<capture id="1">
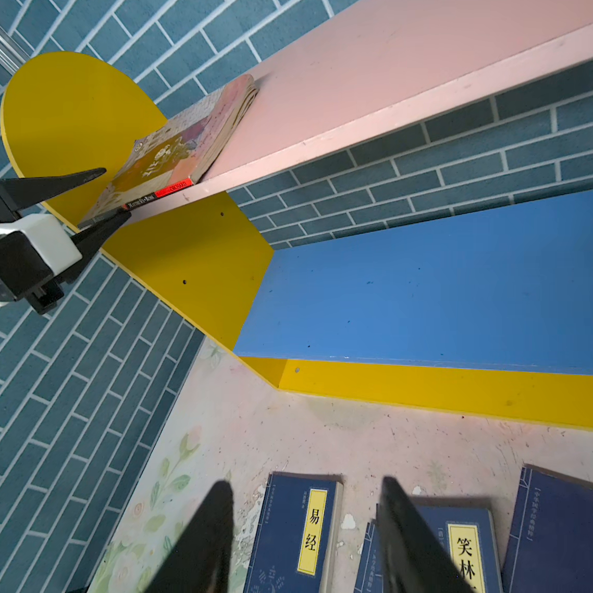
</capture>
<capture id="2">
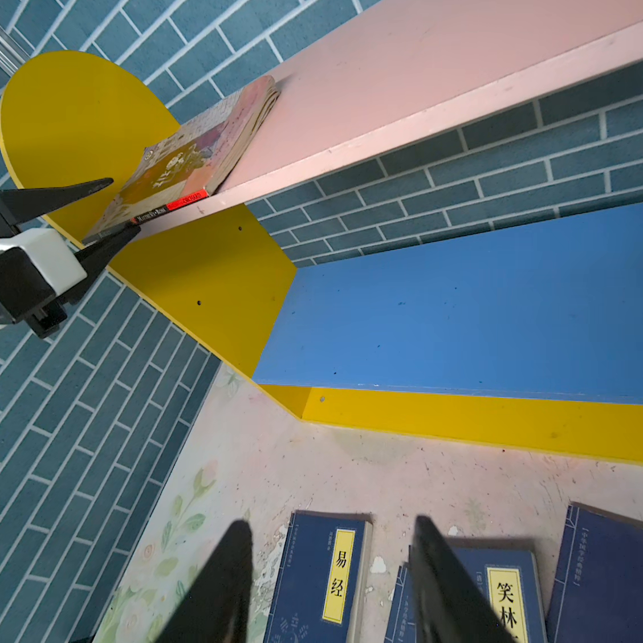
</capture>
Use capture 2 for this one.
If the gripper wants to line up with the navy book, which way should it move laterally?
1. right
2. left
1.
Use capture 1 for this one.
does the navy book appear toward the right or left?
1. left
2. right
2.
